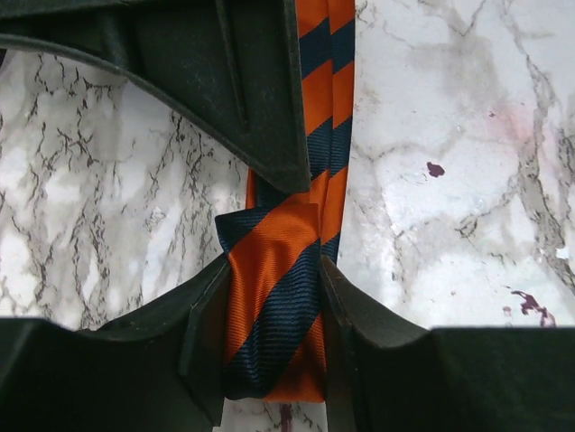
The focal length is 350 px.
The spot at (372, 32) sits 20.1 cm from the camera.
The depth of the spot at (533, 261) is 17.4 cm.
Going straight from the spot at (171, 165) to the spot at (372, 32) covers 13.5 cm.
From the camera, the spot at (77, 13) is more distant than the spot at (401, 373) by 6.7 cm.
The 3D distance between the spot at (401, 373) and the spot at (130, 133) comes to 17.1 cm.
